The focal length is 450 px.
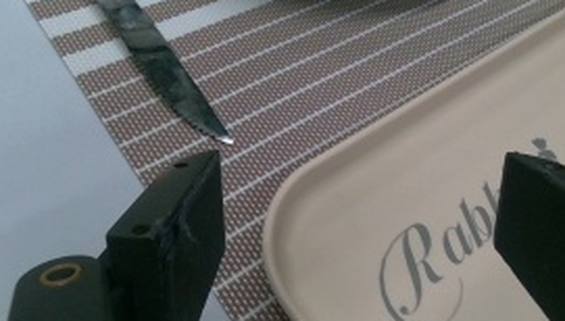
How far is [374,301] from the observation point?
0.144 metres

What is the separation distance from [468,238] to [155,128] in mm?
123

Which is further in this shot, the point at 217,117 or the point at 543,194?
the point at 217,117

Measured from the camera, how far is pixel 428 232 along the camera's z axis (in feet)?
0.518

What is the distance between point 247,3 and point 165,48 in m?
0.048

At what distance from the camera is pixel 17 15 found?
19.7cm

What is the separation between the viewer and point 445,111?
0.185m

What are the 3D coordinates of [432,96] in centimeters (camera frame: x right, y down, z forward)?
(5.9, -2.5, 17.6)

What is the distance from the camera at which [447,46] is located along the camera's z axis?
0.211 meters

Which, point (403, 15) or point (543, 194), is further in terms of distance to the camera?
point (403, 15)

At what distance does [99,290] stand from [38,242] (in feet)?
0.323

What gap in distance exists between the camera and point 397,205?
162 millimetres

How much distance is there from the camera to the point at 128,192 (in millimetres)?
160

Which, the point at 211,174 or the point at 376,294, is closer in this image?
the point at 211,174

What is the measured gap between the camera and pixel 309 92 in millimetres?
190

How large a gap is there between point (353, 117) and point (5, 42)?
14.2 centimetres

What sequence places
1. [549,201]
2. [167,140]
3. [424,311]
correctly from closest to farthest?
[549,201], [424,311], [167,140]

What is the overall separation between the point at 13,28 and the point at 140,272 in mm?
167

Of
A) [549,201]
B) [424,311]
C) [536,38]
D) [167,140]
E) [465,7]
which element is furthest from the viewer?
[465,7]

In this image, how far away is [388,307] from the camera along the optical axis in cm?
14.4

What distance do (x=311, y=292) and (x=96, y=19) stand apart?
0.145 metres

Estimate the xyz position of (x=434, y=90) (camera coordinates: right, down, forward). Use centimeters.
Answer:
(6.0, -2.7, 17.5)

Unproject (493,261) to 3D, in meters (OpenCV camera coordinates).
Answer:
(0.075, 0.036, 0.154)
